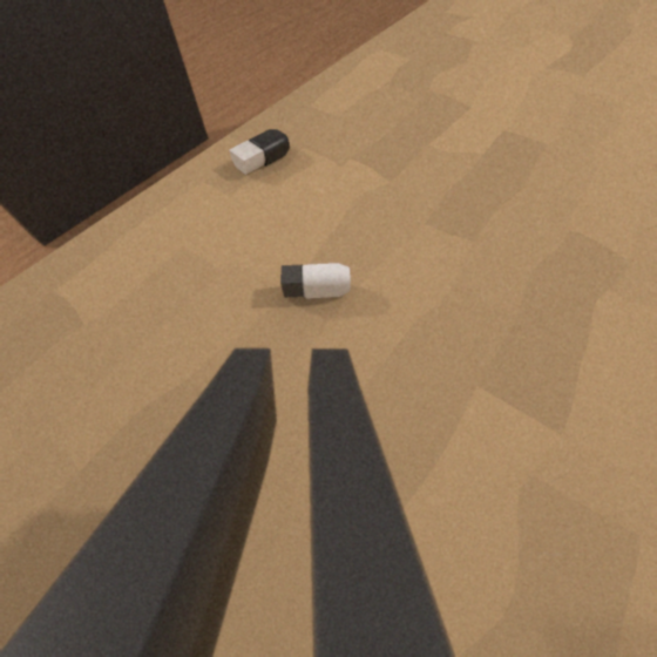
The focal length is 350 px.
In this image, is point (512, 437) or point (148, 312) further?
point (148, 312)

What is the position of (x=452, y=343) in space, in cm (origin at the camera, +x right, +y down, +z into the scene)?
(6.3, 0.7, 17.8)

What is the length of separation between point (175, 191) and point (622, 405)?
0.949 ft

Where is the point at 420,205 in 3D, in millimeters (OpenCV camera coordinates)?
(61, -81, 233)

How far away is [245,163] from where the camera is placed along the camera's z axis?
24.5 cm

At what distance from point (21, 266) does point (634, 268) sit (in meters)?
1.632

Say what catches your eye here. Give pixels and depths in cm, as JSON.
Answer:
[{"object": "plug", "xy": [315, 280], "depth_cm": 18.2}]

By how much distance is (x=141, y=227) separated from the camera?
231mm

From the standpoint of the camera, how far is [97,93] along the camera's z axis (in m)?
1.182

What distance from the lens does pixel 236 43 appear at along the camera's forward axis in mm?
2158

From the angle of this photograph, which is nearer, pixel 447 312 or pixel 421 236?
pixel 447 312

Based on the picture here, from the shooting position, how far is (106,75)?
1.177 metres

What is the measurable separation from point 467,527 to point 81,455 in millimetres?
165

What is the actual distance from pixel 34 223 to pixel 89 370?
1428 mm

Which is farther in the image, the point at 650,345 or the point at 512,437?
the point at 650,345

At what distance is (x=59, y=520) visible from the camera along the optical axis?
14.2 centimetres

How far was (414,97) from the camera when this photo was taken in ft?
1.005

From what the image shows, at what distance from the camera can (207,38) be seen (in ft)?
7.279
